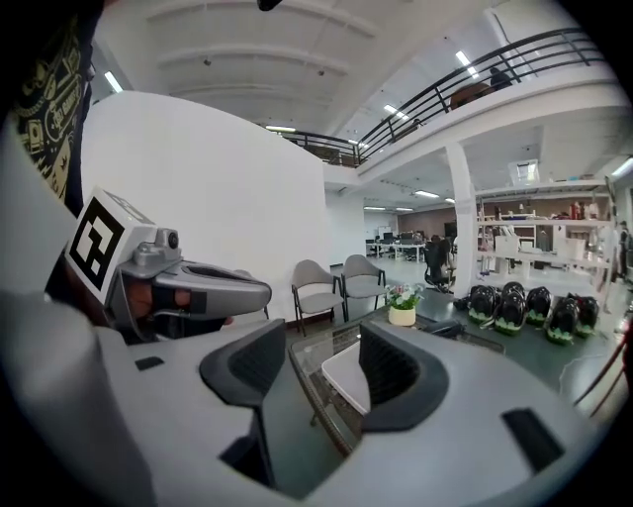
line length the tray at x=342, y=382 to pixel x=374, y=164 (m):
3.74
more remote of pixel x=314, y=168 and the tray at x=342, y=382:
pixel x=314, y=168
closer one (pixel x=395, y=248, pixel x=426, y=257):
pixel x=426, y=257
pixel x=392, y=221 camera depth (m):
6.15
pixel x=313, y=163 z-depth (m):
1.67
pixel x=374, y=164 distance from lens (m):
3.04
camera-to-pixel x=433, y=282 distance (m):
2.30
